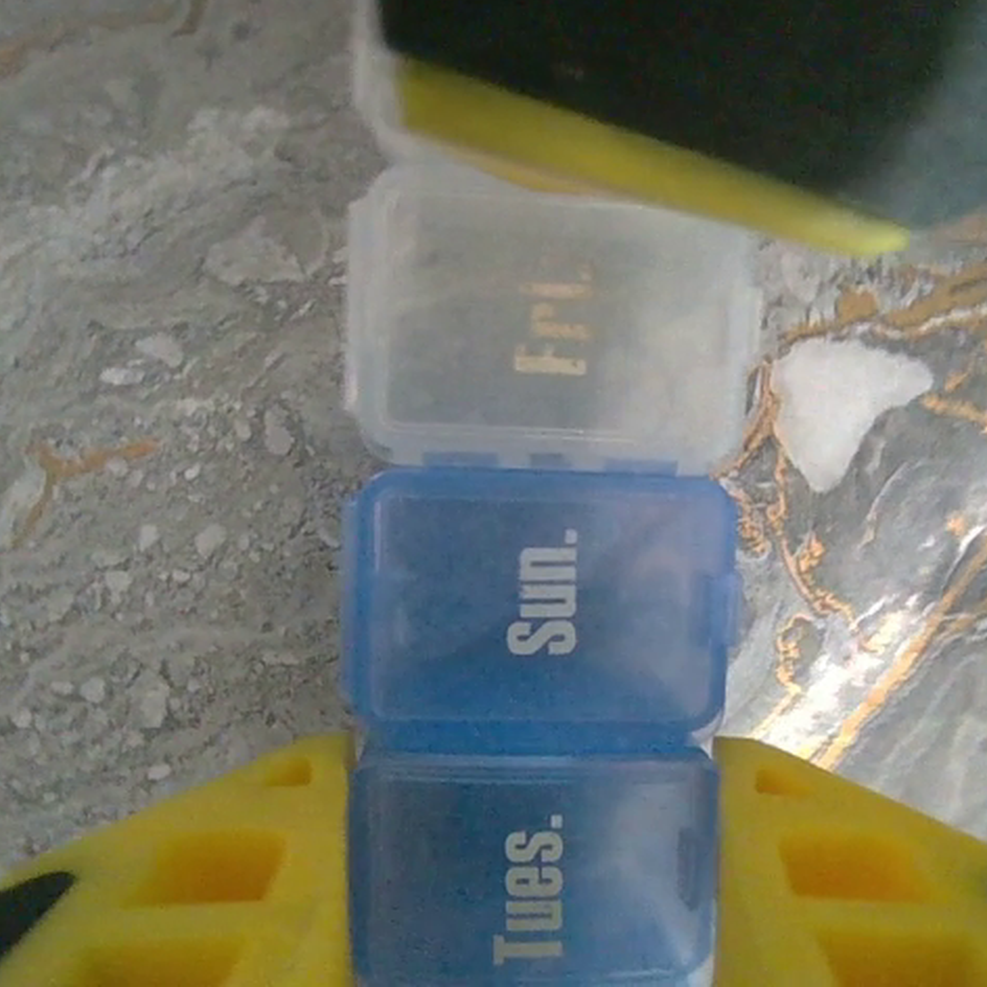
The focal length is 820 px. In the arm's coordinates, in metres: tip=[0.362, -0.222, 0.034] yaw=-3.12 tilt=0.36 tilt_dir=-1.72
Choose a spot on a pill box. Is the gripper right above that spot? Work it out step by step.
Pill box: pixel (540, 613)
Going straight down, the gripper lands at: (529, 795)
Offset right in the picture ≈ 0.000 m
Offset up in the picture ≈ 0.023 m
Picture right, in the arm's axes = (cos(yaw), sin(yaw)) = (cos(-3.12), sin(-3.12)) = (-1.000, -0.022)
Picture up, in the arm's axes = (-sin(yaw), cos(yaw)) = (0.022, -1.000)
Move = offset right × picture right + offset up × picture up = 0.000 × (-1.000, -0.022) + 0.023 × (0.022, -1.000) = (0.001, -0.023) m
Target = tip + move = (0.362, -0.222) + (0.001, -0.023) = (0.363, -0.245) m
Length of the move = √(0.001² + (-0.023)²) = 0.023 m
Lined up (within 0.02 m)? 0.023 ≥ 0.02, so no
